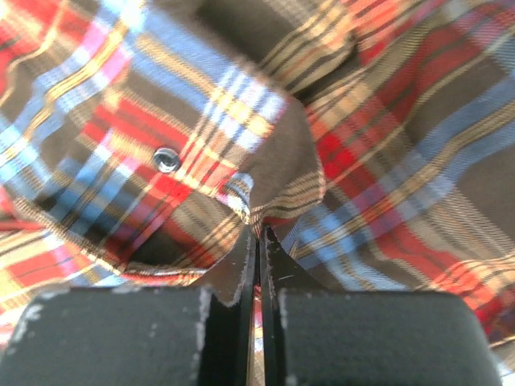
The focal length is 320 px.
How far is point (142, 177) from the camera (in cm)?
15.5
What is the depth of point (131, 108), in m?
0.132
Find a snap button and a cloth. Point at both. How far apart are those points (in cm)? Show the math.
Snap button: at (166, 158), depth ≈ 13.8 cm
Cloth: at (274, 173), depth ≈ 13.5 cm
Offset in the image plane ≈ 4.7 cm
Depth offset = 13.8 - 13.5 = 0.3 cm
Straight-line distance = √(offset in the image plane² + depth offset²) = √(4.7² + 0.3²) = 4.7 cm
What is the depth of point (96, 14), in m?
0.139
